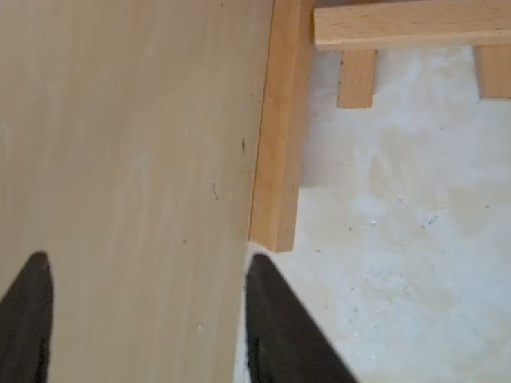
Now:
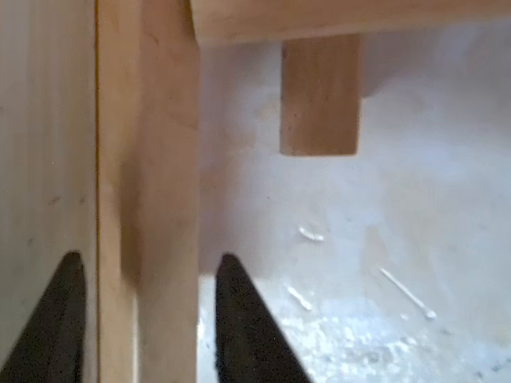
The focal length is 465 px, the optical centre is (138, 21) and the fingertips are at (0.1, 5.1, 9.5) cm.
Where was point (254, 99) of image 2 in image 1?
[321, 95]
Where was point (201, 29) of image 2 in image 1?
[318, 36]
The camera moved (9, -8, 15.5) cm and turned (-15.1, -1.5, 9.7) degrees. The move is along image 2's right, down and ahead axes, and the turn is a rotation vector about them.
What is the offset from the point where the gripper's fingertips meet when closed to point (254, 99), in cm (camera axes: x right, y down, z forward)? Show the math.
Match in image 1: (321, 95)
Lens distortion: small
Corrected for the turn = (321, 95) rotated by (15.1, 1.5, -9.7) degrees = (335, -61)
Parallax in y = -61 - 99 = -160 px
Pixels from centre = -61 - 21 = -82 px
Depth = (focal length × move down - pixels from centre × move ahead) / parallax = (465 × (-8) - (-82) × 15.5) / (-160) = (-3720 - (-1271)) / (-160) = -2449 / (-160) = 15.3 cm
Right of the camera ≈ 3.8 cm
Down from the camera ≈ 2.4 cm
Offset = (right, down, depth) - fingertips = (3.8, 2.4, 15.3) - (0.1, 5.1, 9.5) = (3.7, -2.7, 5.8) cm
Would the fingertips close on that exact spot? no
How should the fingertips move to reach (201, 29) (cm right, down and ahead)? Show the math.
Match in image 1: (318, 36)
Lens distortion: small
Corrected for the turn = (318, 36) rotated by (15.1, 1.5, -9.7) degrees = (328, -122)
Parallax in y = -122 - 29 = -151 px
Pixels from centre = -122 - 21 = -143 px
Depth = (focal length × move down - pixels from centre × move ahead) / parallax = (465 × (-8) - (-143) × 15.5) / (-151) = (-3720 - (-2216.5)) / (-151) = -1503.5 / (-151) = 10.0 cm
Right of the camera = (x - centre x) × depth / focal length = (201 - 138) × 10.0 / 465 = 1.4 cm
Down from the camera = (y - centre y) × depth / focal length = (29 - 21) × 10.0 / 465 = 0.2 cm
Offset = (right, down, depth) - fingertips = (1.4, 0.2, 10.0) - (0.1, 5.1, 9.5) = (1.3, -4.9, 0.5) cm
Would the fingertips close on that exact spot? no
